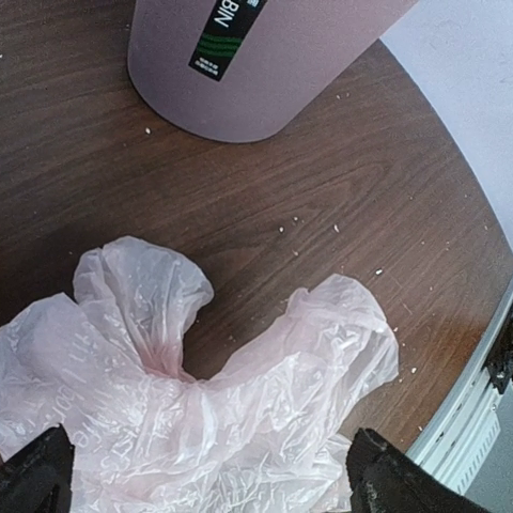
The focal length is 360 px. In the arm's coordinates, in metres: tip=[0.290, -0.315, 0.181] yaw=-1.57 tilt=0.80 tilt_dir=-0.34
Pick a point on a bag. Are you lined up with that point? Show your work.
Bag: at (244, 440)
Going straight down, the gripper lands at: (160, 424)
Gap right in the picture: about 0.039 m
Gap up in the picture: about -0.008 m
Picture right, in the arm's axes = (cos(yaw), sin(yaw)) = (cos(-1.57), sin(-1.57)) = (0.001, -1.000)
Picture up, in the arm's axes = (-sin(yaw), cos(yaw)) = (1.000, 0.001)
Move = gap right * picture right + gap up * picture up = 0.039 * (0.001, -1.000) + (-0.008) * (1.000, 0.001) = (-0.008, -0.039) m
Target = tip + move = (0.290, -0.315) + (-0.008, -0.039) = (0.282, -0.354) m
Distance to move = sqrt((-0.008)^2 + (-0.039)^2) = 0.040 m
Lined up (within 0.02 m)? 0.040 >= 0.02, so no
